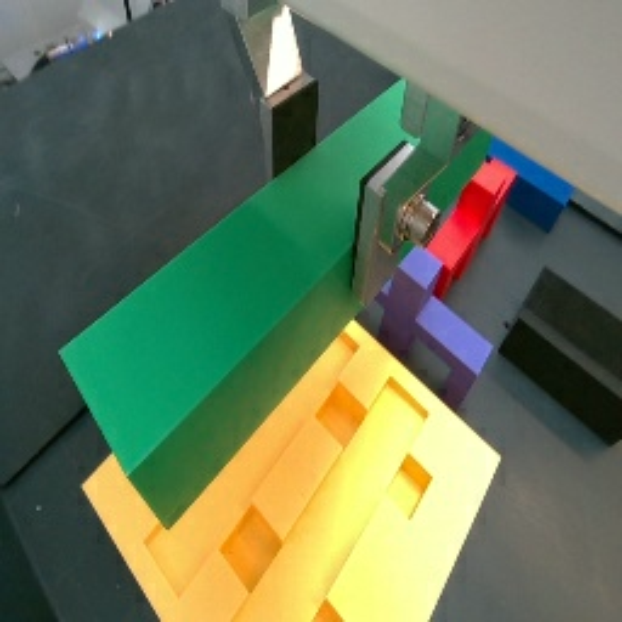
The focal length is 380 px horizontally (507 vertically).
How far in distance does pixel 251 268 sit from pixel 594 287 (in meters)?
0.49

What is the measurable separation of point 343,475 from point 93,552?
21.1cm

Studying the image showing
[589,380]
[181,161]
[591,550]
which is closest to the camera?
[591,550]

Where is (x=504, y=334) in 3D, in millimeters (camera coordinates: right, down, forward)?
(221, 17, 418)

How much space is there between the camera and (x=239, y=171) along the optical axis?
44.1 centimetres

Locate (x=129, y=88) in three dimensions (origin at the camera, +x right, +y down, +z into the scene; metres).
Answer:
(-0.171, -0.166, 0.371)

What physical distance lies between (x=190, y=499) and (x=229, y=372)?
3.9cm

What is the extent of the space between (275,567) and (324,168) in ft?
0.72

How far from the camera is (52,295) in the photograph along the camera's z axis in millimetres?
340

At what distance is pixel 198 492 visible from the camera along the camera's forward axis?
0.12 m

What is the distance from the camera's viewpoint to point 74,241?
349 millimetres

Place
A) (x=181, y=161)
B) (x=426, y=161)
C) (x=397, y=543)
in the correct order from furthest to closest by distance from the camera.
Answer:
(x=181, y=161)
(x=397, y=543)
(x=426, y=161)

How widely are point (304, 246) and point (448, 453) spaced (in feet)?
0.76

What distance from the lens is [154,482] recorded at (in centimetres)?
9.8

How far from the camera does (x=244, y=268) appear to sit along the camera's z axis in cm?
11.7

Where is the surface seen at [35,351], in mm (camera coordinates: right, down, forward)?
(-237, 25, 332)

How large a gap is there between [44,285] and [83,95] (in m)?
0.14

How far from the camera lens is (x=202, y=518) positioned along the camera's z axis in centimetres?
28.3

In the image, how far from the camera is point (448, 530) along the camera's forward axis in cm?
27.4

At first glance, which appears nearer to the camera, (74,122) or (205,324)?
(205,324)

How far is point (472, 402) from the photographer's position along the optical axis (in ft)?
1.25

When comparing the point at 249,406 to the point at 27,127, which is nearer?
the point at 249,406

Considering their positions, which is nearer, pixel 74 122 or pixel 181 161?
pixel 74 122
